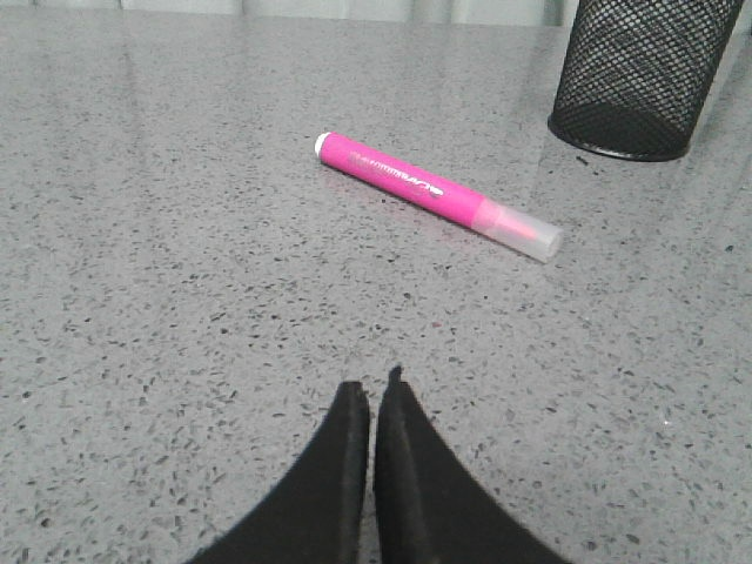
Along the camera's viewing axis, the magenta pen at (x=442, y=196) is 25.8 centimeters out.
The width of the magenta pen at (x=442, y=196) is 1.6 centimeters.
